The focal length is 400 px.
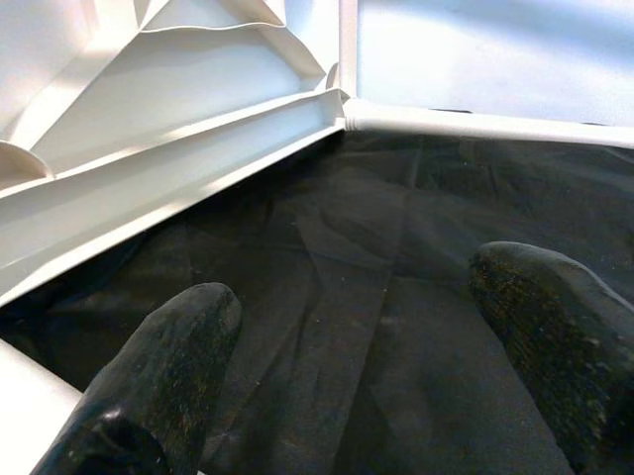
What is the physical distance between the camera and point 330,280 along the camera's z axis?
0.335 metres

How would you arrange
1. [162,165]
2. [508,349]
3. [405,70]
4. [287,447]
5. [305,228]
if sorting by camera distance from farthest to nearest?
[405,70]
[305,228]
[162,165]
[287,447]
[508,349]

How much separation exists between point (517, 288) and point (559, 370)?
0.017 m

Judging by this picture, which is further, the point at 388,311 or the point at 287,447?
the point at 388,311

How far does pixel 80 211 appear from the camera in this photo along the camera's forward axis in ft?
0.788

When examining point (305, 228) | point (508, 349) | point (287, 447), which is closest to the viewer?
point (508, 349)

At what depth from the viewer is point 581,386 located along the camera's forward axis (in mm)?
63

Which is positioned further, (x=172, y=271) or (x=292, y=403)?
(x=172, y=271)

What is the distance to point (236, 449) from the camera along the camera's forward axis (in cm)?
19.3

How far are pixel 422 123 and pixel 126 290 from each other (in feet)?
1.598

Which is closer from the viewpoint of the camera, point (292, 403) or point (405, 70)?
point (292, 403)

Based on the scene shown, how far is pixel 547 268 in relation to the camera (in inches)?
3.01

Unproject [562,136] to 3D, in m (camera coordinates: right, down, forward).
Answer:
(0.340, -0.132, 0.558)

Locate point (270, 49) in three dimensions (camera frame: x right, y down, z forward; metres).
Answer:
(-0.045, -0.175, 0.386)

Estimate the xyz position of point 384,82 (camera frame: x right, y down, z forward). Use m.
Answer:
(0.104, -0.233, 0.629)

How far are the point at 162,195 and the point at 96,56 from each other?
0.105 m

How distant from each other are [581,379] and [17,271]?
0.253 meters

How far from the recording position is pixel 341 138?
2.038 ft

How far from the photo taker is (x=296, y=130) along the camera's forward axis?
1.557ft

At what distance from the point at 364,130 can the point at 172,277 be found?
1.383 feet

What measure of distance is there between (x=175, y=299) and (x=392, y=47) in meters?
0.616

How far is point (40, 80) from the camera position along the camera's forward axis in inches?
7.86

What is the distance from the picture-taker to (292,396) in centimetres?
22.7
